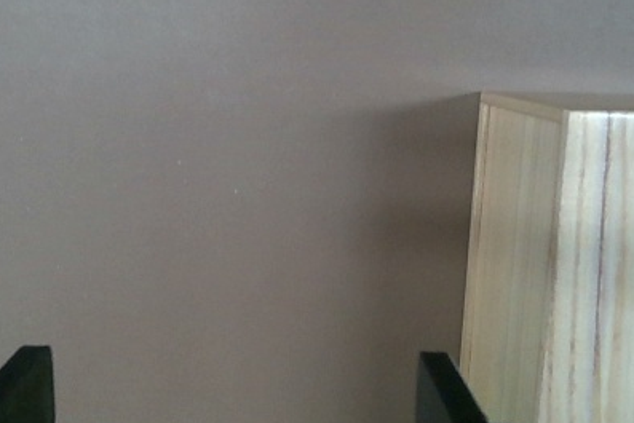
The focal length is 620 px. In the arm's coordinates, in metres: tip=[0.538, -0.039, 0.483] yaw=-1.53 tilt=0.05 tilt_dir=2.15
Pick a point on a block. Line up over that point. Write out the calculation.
Block: pixel (623, 334)
Where the gripper would land: (285, 160)
Error right in the image: about 0.248 m
Error up in the image: about -0.106 m
Image right, in the arm's axes = (cos(yaw), sin(yaw)) = (cos(-1.53), sin(-1.53)) = (0.041, -0.999)
Image up, in the arm's axes = (-sin(yaw), cos(yaw)) = (0.999, 0.041)
Move = error right * image right + error up * image up = 0.248 * (0.041, -0.999) + (-0.106) * (0.999, 0.041) = (-0.096, -0.252) m
Target = tip + move = (0.538, -0.039) + (-0.096, -0.252) = (0.442, -0.291) m
Distance to move = sqrt((-0.096)^2 + (-0.252)^2) = 0.270 m
Lined up to begin with (within 0.02 m)? 0.270 >= 0.02, so no
